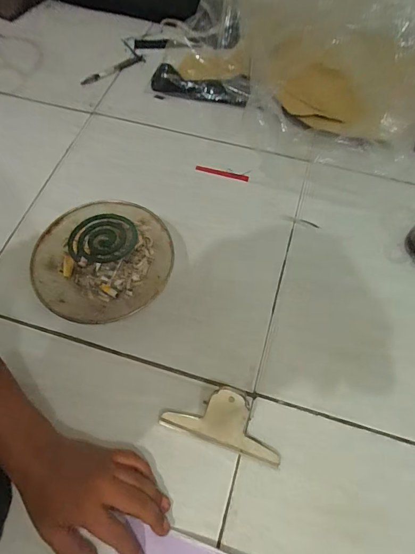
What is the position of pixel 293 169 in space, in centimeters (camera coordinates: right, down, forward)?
(14.2, -17.7, 60.7)

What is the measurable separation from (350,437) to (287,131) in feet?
1.52

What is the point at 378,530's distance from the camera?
15.12 inches

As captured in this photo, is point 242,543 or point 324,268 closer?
point 242,543

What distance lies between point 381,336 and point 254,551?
0.961 ft

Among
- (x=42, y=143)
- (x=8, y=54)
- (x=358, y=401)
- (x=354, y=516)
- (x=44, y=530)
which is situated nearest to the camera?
(x=44, y=530)

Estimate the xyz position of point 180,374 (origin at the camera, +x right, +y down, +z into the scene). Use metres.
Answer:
(-0.034, 0.121, 0.463)

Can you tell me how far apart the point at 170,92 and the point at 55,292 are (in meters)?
0.44

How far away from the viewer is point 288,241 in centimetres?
54.9

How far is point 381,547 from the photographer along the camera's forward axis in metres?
0.38

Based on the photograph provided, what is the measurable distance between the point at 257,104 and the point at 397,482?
1.964ft

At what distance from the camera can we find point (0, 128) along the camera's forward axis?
0.63 metres

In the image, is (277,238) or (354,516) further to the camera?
(277,238)

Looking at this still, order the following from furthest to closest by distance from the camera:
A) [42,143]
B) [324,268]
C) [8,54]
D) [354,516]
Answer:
[8,54] > [42,143] > [324,268] > [354,516]

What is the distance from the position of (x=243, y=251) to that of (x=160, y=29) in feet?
1.82

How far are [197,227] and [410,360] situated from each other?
0.34 m

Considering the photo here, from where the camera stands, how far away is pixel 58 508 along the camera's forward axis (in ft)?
1.16

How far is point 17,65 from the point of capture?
73.4 centimetres

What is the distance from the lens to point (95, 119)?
2.195ft

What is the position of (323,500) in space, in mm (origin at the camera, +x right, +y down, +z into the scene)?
(126, 241, 401)

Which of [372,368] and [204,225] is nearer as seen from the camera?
[372,368]

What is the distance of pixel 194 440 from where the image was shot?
424mm

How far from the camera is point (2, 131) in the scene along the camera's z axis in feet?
2.06
